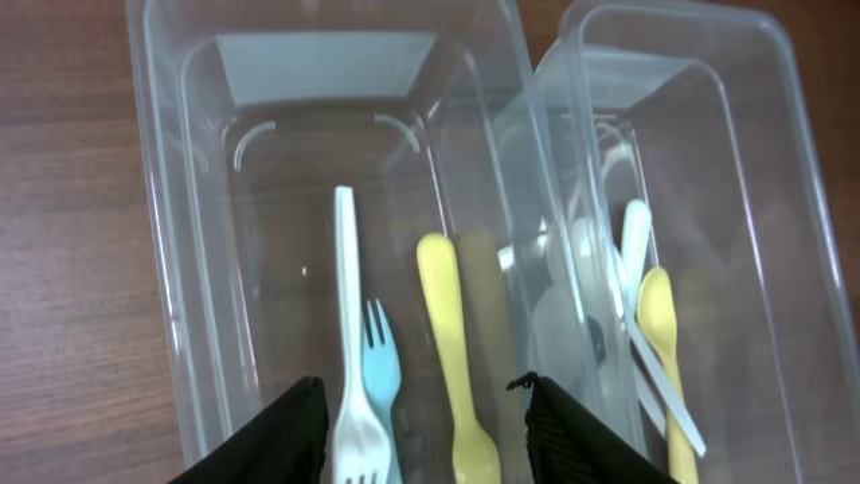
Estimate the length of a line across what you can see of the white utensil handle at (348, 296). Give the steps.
True size ≈ 10.4 cm
Edge pixels: (343, 187), (354, 389)
Apparent size = √((354 - 343)² + (389 - 187)²) = 202 px
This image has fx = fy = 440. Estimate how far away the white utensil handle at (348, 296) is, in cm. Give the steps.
Depth = focal length × true size / apparent size = 440 × 10.4 / 202 = 22.7 cm
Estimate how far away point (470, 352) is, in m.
0.24
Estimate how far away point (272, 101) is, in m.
0.22
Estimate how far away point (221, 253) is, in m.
0.21
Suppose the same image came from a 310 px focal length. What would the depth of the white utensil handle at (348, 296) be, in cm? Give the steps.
Depth = focal length × true size / apparent size = 310 × 10.4 / 202 = 16.0 cm
